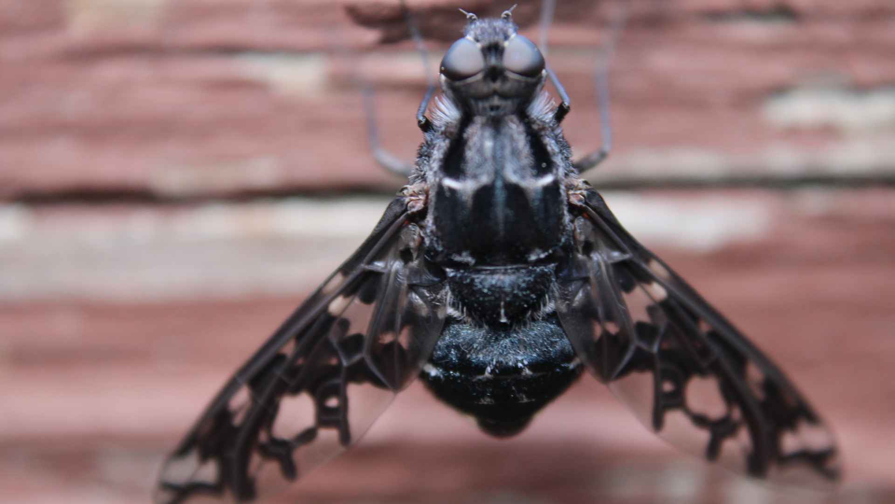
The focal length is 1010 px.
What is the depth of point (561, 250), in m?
0.04
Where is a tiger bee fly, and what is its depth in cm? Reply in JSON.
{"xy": [499, 308], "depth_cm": 3.8}
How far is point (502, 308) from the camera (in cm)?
3.8
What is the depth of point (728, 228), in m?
0.05
